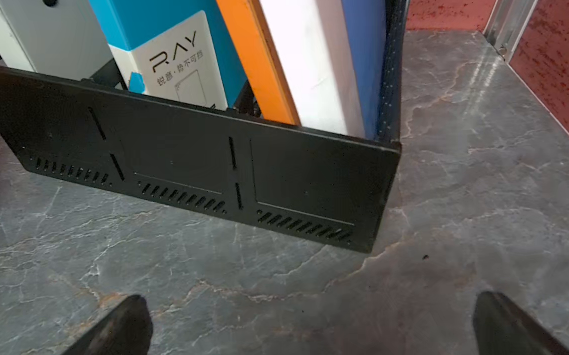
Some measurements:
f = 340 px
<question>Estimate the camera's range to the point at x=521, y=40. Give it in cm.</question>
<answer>The depth is 39.9 cm.</answer>
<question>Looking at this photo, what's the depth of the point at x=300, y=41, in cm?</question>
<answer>About 13.6 cm from the camera.</answer>
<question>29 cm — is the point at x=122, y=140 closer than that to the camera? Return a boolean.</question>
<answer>true</answer>
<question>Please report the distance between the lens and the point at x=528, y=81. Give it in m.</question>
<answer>Its depth is about 0.402 m.</answer>
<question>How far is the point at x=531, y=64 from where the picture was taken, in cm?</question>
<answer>Maybe 39.0 cm.</answer>
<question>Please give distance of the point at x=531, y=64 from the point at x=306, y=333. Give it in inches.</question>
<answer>16.3 in or so.</answer>
